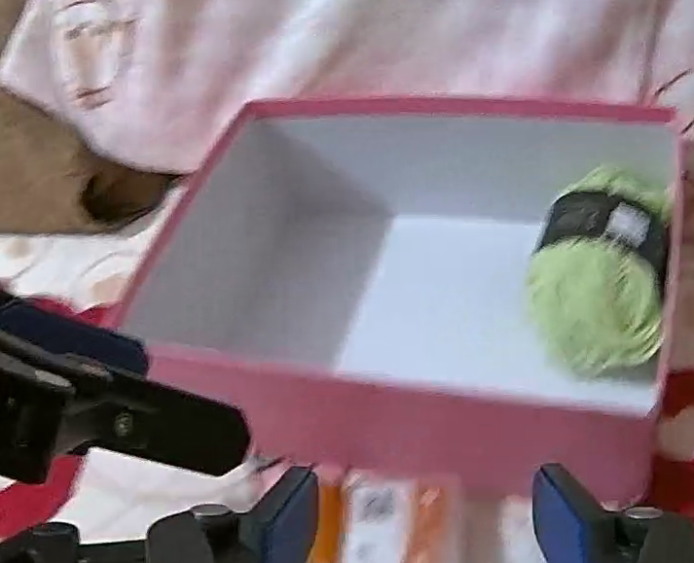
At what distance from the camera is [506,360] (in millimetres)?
411

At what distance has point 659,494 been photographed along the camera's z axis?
331 millimetres

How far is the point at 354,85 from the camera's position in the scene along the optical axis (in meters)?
0.49

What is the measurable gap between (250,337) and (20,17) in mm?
375

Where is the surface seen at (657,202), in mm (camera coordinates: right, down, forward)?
(177, -47, 388)

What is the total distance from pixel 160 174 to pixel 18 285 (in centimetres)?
16.1

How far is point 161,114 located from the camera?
544 mm

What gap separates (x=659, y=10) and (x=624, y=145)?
8.6 cm

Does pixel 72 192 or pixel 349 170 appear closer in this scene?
pixel 349 170

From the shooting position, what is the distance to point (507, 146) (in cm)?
43.5

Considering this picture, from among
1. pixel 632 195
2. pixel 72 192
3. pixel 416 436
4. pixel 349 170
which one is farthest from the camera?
pixel 72 192

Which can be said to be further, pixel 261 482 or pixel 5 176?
pixel 5 176

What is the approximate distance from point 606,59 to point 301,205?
0.25 metres

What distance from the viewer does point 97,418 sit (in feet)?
0.47

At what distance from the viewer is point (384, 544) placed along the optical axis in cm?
33.3

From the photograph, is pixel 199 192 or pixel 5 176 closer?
pixel 199 192

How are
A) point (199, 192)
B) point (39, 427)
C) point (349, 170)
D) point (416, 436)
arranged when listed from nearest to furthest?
point (39, 427) < point (416, 436) < point (199, 192) < point (349, 170)

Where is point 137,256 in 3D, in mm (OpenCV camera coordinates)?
(-173, -22, 582)

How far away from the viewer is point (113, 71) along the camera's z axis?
0.54 metres

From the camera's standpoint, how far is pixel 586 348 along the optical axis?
36.3 centimetres

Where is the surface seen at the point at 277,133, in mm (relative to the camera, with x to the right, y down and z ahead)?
(-49, -102, 493)

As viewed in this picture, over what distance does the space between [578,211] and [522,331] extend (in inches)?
3.27

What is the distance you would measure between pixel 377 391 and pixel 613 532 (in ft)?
0.71
